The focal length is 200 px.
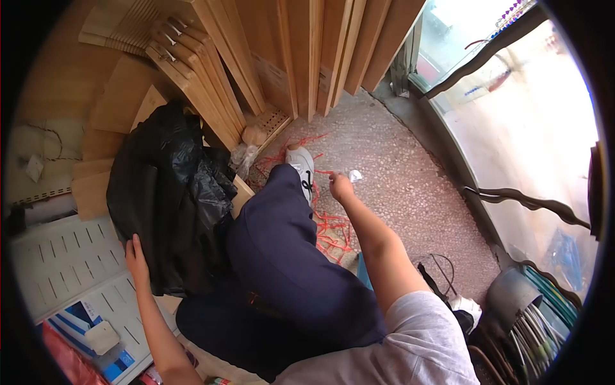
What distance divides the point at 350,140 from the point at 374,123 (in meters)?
0.112

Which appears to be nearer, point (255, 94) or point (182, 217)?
point (182, 217)

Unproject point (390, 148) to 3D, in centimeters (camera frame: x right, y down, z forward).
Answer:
(31.8, -15.8, 65.6)

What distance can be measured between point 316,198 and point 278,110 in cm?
35.2

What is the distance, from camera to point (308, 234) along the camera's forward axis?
0.370 m

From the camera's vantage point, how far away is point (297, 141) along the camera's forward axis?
0.724 metres

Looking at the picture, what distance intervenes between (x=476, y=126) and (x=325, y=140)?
21.06 inches

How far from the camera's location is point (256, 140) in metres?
0.530

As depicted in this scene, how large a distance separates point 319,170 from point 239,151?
0.989ft

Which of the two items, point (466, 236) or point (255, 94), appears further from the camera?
point (466, 236)

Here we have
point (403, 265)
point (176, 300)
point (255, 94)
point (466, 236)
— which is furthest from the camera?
point (466, 236)

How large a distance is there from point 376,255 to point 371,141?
1.503 ft

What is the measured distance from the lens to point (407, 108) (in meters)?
0.612

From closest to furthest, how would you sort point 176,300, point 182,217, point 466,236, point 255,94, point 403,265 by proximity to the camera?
point 403,265 < point 182,217 < point 255,94 < point 176,300 < point 466,236

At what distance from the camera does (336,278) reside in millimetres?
330

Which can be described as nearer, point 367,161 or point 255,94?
point 255,94

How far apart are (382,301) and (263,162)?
0.658 m

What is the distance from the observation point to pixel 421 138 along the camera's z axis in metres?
0.623

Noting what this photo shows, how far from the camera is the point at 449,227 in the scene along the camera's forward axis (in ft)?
2.120

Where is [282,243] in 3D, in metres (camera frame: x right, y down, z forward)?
(-0.033, 0.081, 0.299)

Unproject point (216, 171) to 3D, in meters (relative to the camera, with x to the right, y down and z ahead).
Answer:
(-0.171, -0.040, 0.360)

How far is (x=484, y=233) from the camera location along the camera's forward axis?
1.932 feet

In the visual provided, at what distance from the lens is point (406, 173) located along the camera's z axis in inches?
25.86
